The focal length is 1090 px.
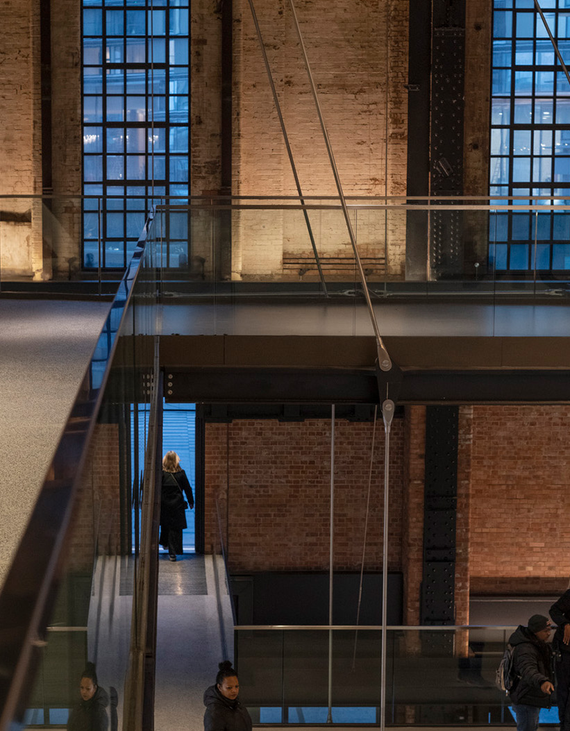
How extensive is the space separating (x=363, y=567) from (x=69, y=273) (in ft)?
19.5

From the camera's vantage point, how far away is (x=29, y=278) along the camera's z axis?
11.9 metres

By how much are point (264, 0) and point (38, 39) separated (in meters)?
3.11

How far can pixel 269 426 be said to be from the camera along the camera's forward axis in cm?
1501

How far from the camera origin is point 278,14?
1483cm

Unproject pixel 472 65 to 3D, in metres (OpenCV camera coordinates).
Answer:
(2.60, -4.15, 15.19)

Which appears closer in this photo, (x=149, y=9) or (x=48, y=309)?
(x=48, y=309)

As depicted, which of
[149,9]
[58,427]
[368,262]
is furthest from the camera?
[149,9]

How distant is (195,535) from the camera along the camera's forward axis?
15156mm

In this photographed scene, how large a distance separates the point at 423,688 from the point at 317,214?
4751 mm

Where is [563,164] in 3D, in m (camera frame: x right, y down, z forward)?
(4.00, -2.88, 15.72)

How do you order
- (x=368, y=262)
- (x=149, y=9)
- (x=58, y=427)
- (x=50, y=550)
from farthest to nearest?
(x=149, y=9) > (x=368, y=262) > (x=58, y=427) > (x=50, y=550)

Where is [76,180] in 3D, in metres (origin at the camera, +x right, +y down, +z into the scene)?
(-2.88, -2.55, 15.10)

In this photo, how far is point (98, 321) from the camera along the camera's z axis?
31.2 feet

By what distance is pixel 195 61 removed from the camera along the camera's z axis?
1499 cm

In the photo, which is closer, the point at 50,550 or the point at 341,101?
the point at 50,550

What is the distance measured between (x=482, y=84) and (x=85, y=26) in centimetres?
556

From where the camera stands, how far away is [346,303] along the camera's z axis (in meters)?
10.1

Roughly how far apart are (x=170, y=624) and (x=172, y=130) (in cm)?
684

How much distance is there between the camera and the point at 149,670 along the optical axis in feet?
13.3

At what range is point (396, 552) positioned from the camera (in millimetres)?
15111

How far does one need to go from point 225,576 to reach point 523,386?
5.84 meters
